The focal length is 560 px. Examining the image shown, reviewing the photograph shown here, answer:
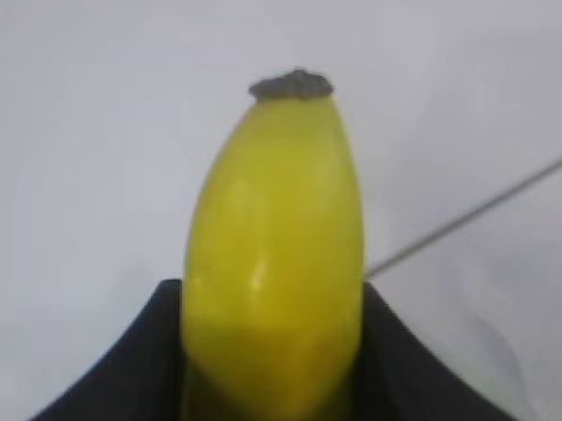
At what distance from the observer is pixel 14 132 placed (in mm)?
516

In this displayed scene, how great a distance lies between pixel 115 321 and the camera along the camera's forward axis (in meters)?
0.396

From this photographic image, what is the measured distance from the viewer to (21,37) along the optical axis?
58.0cm

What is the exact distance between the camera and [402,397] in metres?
0.079

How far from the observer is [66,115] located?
1.659 ft

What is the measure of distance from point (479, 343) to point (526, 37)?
0.217m

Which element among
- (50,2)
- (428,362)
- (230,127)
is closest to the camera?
(428,362)

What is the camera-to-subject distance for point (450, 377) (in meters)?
0.085

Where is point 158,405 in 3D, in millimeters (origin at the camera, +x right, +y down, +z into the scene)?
(-18, 29, 86)

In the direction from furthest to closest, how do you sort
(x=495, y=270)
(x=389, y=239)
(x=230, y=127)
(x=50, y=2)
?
(x=50, y=2) > (x=230, y=127) > (x=389, y=239) > (x=495, y=270)

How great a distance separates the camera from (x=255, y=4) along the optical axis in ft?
1.633

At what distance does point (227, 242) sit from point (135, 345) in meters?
0.022

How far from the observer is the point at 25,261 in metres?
0.444

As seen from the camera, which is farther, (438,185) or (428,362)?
(438,185)

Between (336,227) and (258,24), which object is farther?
(258,24)

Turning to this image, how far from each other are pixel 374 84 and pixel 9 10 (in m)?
0.435

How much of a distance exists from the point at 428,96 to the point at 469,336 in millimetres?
168

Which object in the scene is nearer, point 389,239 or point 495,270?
point 495,270

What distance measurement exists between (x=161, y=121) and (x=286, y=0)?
0.153m

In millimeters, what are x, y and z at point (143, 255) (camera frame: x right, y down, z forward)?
(-101, 33, 414)

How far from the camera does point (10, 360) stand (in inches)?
16.06

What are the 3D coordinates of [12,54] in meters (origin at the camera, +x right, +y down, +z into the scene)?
(-0.280, -0.162, 0.572)

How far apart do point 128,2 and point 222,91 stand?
0.177 m
